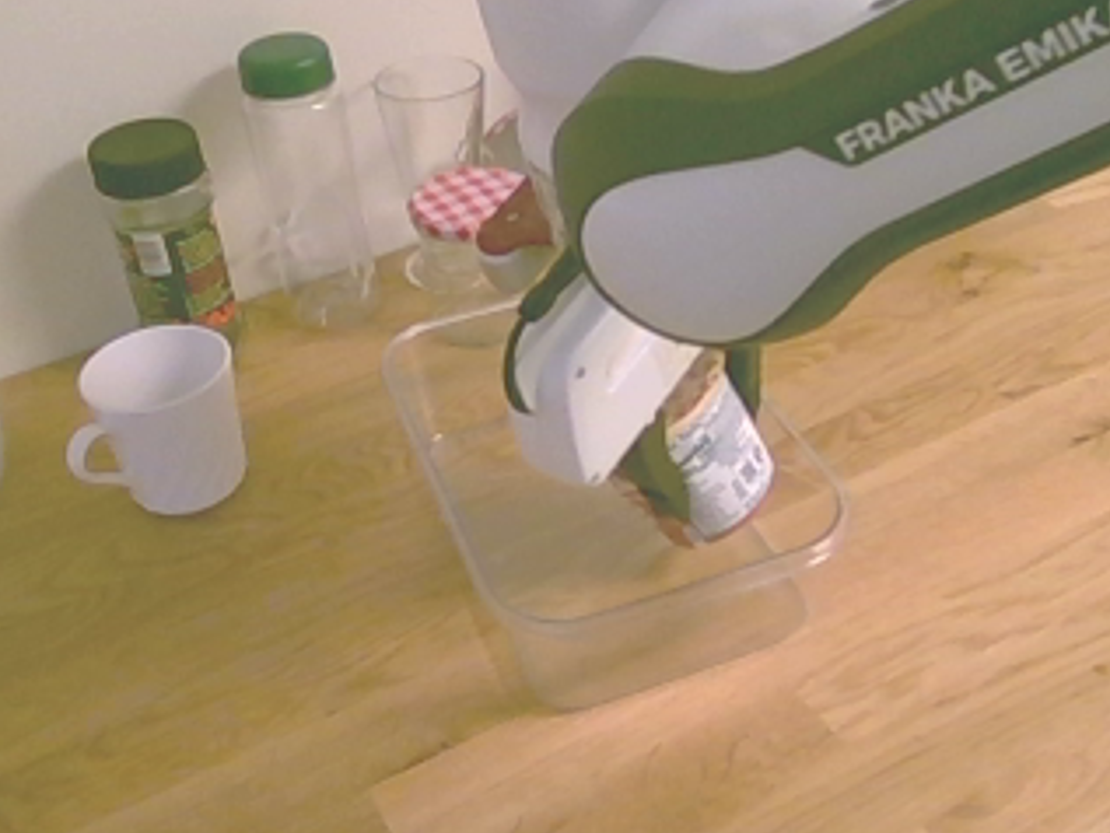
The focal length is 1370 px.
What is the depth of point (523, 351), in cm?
53.0
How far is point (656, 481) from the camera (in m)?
0.659
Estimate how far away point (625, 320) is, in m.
0.556
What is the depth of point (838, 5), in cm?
40.5
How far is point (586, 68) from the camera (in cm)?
47.7
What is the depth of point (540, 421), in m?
0.557
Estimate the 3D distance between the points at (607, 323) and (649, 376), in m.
0.050
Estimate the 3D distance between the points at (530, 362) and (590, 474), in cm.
6.4
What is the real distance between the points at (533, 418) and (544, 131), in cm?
11.7
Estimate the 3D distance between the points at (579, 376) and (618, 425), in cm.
4.5
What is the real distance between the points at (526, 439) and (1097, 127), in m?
0.298
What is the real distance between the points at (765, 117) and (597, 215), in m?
0.063
